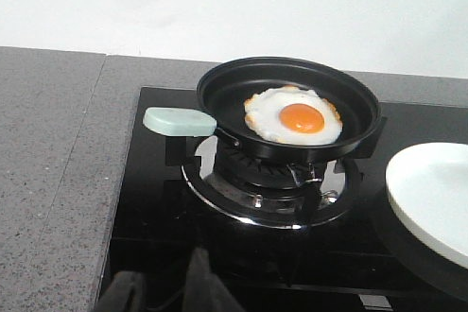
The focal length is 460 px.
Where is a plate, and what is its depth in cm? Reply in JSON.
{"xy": [430, 174], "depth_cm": 47.7}
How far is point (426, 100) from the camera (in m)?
0.62
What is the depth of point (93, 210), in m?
0.43
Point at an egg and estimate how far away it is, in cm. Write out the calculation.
Location: (287, 114)
Edges: (246, 111), (340, 118)
Apparent span = √((340 − 246)² + (118 − 111)²) = 94 px
True span ≈ 8.6 cm
Depth = focal length × true span / apparent span = 460 × 8.6 / 94 = 42.1 cm
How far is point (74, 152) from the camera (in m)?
0.50
